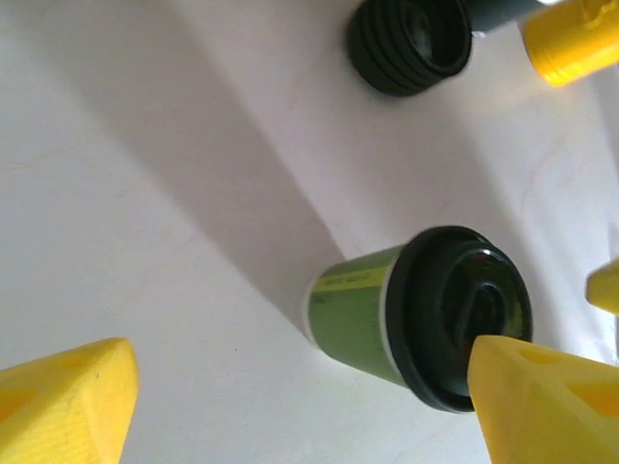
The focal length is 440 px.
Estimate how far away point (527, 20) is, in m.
0.503
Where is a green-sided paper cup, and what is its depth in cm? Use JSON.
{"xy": [399, 313], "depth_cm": 19.4}
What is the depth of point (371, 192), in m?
0.342
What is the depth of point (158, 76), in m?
0.274
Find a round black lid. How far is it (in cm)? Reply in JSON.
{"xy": [455, 289], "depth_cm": 19.4}
